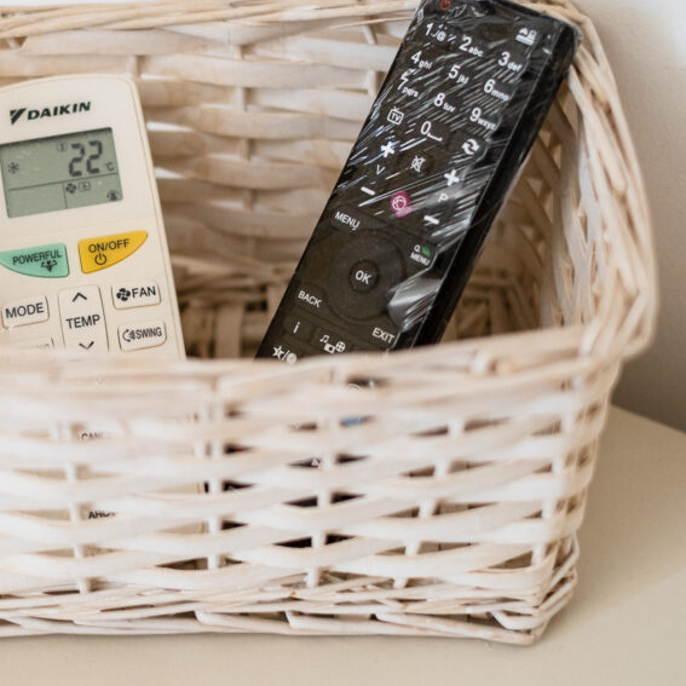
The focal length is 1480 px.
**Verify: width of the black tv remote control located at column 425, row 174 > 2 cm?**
yes

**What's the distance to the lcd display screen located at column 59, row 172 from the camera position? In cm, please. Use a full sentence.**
The depth of the lcd display screen located at column 59, row 172 is 47.6 cm.

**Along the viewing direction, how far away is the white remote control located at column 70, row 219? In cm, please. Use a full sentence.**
The estimated depth of the white remote control located at column 70, row 219 from the camera is 47.0 cm.

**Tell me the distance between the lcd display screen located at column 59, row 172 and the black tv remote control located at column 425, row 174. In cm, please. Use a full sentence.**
Between the lcd display screen located at column 59, row 172 and the black tv remote control located at column 425, row 174, the distance is 11.9 cm.

